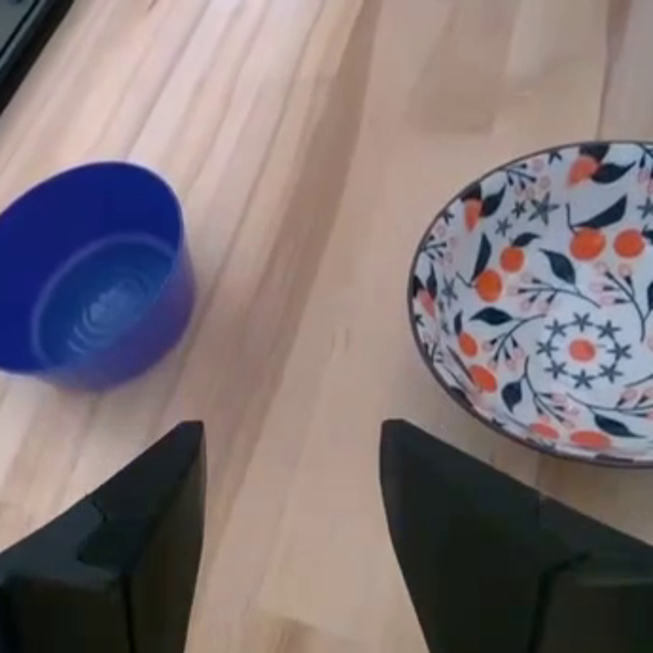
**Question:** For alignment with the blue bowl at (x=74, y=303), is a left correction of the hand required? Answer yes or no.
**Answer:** yes

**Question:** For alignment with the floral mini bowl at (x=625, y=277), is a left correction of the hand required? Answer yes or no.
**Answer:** no

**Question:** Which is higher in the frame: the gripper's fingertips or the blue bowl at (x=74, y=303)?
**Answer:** The blue bowl at (x=74, y=303) is higher in the frame.

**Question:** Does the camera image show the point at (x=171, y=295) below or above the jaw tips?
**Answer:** In the camera image, the point at (x=171, y=295) is above the jaw tips.

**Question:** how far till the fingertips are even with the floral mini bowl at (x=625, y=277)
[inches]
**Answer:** About 5.1 inches along the axis.

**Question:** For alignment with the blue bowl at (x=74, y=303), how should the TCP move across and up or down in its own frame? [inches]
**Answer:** It's 4.0 inches left and 1.4 inches down.

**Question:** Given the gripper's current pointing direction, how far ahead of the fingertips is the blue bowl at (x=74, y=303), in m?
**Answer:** Close to 0.224 metres.

